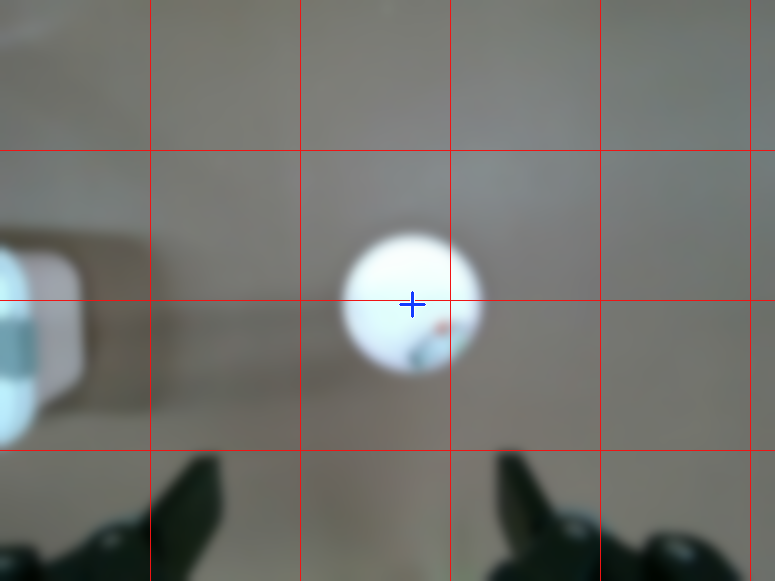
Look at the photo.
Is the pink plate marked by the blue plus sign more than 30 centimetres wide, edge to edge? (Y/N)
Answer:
N.
